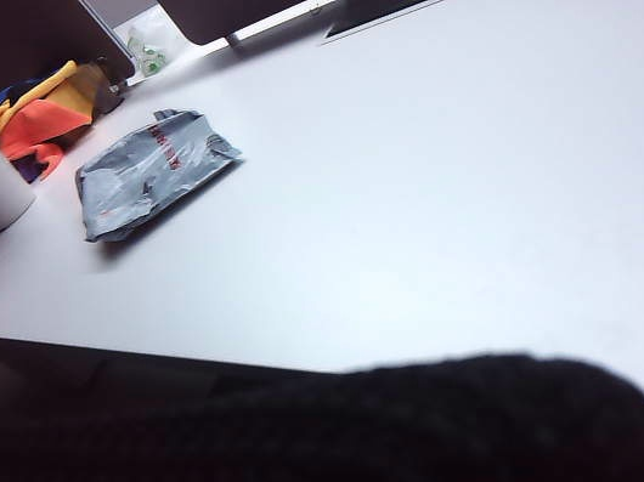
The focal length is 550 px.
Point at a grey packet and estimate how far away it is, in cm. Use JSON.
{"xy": [153, 171], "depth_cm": 77.2}
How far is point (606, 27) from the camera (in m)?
0.526
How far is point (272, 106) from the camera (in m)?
0.832
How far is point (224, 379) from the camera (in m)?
0.481
